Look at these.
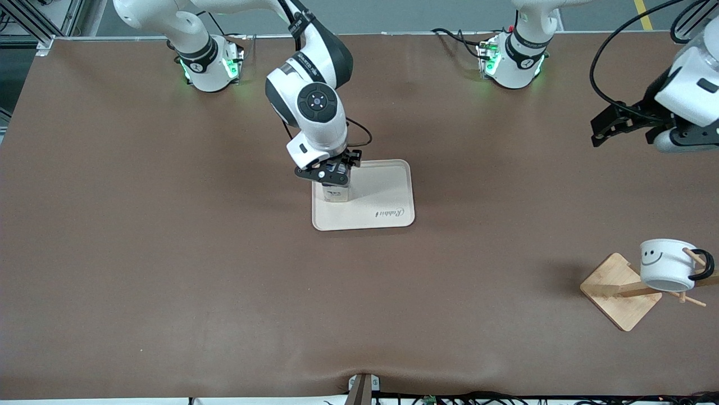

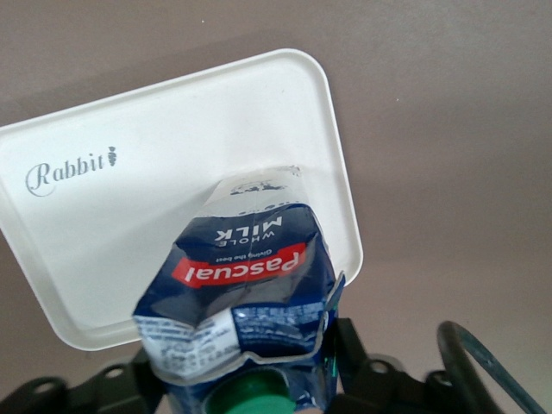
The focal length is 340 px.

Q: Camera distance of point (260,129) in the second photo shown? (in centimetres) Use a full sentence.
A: Point (260,129) in the second photo shown has a depth from the camera of 28.0 centimetres.
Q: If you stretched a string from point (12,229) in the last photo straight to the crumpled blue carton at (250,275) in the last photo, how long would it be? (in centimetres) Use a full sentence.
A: The crumpled blue carton at (250,275) in the last photo lies at a distance from point (12,229) in the last photo of about 26.4 centimetres.
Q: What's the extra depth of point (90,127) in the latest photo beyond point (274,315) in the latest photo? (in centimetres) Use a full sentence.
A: Seen from the camera, point (90,127) in the latest photo lies further off than point (274,315) in the latest photo by about 16.1 centimetres.
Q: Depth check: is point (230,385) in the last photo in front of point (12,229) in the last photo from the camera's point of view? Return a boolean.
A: True
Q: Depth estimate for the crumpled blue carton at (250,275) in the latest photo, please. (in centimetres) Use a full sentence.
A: The range from the camera to the crumpled blue carton at (250,275) in the latest photo is 12.9 centimetres.
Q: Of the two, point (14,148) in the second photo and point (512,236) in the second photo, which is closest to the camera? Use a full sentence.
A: Between point (14,148) in the second photo and point (512,236) in the second photo, the one that comes first in depth is point (14,148) in the second photo.
